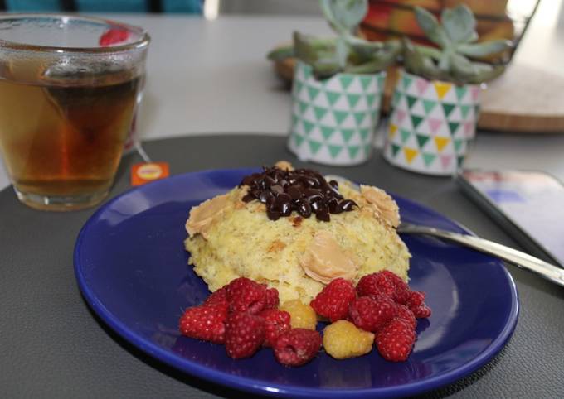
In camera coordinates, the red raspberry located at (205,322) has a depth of 40cm.
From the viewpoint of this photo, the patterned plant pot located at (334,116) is 62cm away.
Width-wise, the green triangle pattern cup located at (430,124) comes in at 6cm.
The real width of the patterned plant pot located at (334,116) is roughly 7cm.
